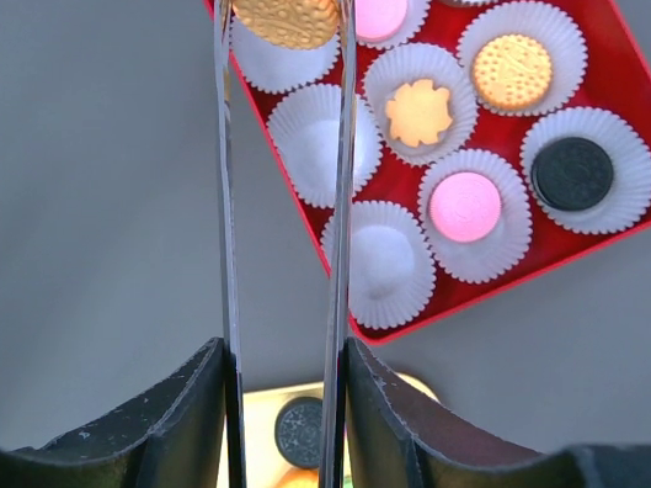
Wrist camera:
Splitting the photo down the middle, which half would be safe to throw away if the paper cup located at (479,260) is needed, left or right?
Answer:
Left.
Which vertical rule-of-thirds line is the paper cup nearer to: left or right?
Answer:
Right.
